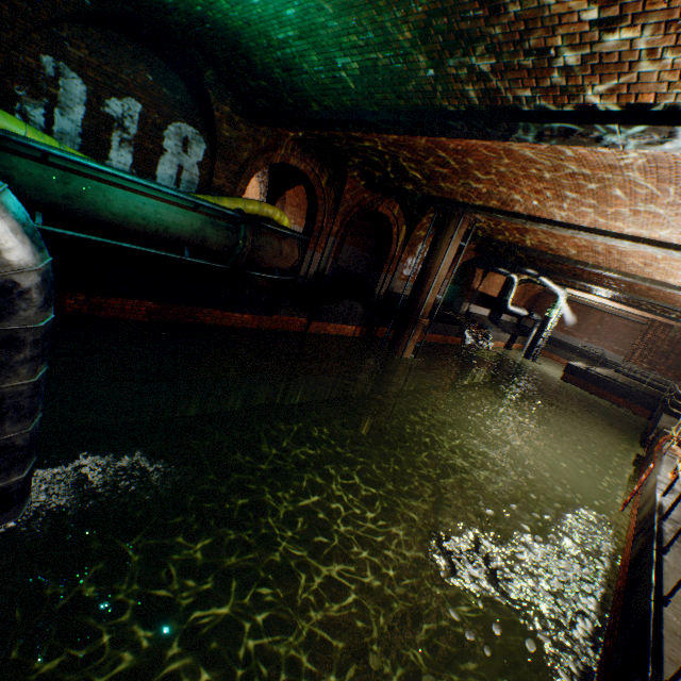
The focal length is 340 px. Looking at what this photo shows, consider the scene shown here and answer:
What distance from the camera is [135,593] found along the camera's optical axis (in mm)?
6672

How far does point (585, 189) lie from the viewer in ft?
21.9

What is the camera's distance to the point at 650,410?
1992 cm

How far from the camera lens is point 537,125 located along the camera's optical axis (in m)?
4.12

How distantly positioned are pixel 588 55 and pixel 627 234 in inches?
223

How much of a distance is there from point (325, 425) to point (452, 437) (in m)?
8.18

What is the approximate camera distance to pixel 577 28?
3.04 metres

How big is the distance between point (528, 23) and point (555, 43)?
0.32 m

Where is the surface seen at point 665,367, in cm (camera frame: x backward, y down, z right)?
(-2123, 169, 2027)

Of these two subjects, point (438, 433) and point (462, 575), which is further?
point (438, 433)

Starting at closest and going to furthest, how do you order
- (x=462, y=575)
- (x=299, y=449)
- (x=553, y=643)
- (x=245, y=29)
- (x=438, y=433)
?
1. (x=245, y=29)
2. (x=553, y=643)
3. (x=462, y=575)
4. (x=299, y=449)
5. (x=438, y=433)

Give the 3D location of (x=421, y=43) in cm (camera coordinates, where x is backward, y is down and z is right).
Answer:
(-404, -353, 97)

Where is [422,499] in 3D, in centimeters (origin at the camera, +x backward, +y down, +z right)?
(-1255, 586, 304)

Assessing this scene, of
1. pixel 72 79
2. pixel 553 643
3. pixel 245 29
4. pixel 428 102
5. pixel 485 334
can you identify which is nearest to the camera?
pixel 428 102

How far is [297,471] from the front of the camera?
37.1 feet

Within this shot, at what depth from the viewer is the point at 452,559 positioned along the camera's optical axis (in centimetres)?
1010

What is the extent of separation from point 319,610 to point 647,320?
25851mm

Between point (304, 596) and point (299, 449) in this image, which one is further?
point (299, 449)

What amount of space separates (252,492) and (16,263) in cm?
889

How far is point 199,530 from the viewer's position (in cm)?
829

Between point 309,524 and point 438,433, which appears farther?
point 438,433

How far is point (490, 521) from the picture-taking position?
12.4 m

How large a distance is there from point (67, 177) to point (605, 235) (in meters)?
10.3
